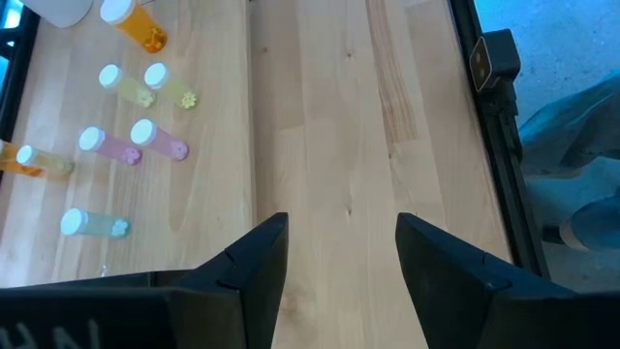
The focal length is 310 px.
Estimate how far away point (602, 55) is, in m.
1.08
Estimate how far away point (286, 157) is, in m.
0.38
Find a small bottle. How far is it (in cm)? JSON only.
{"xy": [160, 80], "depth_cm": 32.8}
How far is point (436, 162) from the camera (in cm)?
33.3
